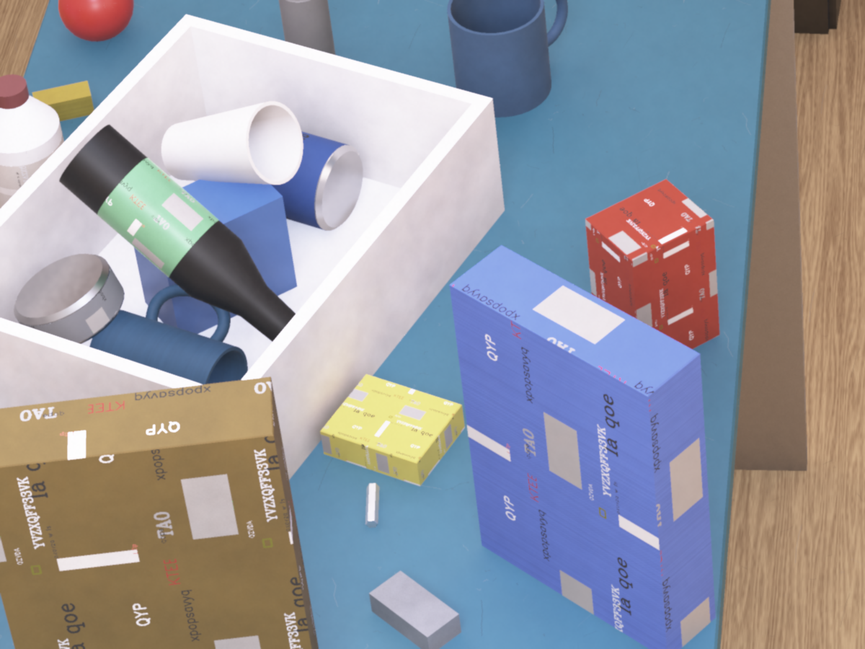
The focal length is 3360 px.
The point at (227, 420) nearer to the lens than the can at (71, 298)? yep
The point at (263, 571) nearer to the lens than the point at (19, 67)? yep
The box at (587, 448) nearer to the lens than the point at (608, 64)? yep
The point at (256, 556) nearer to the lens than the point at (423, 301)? yep
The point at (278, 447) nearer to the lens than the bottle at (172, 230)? yep
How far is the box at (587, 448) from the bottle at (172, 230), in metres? 0.44 m
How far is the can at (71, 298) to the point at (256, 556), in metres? 0.41 m
